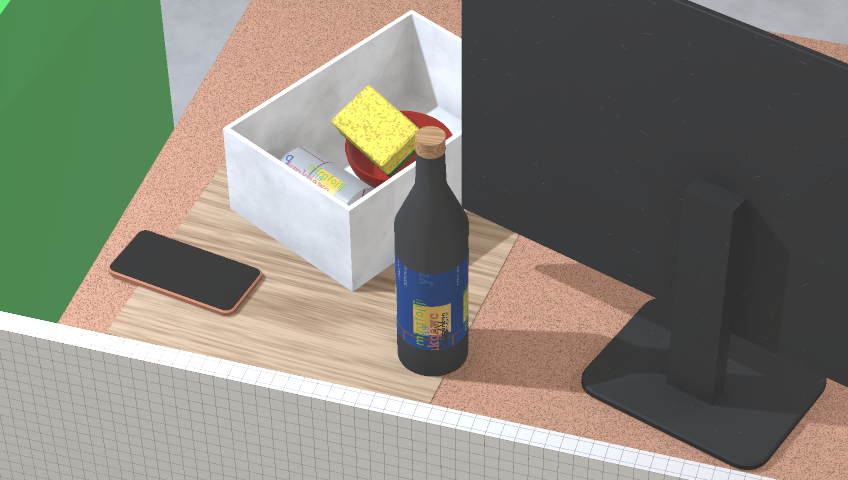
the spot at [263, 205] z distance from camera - 2.55m.
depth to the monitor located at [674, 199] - 2.26m.
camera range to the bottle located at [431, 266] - 2.30m.
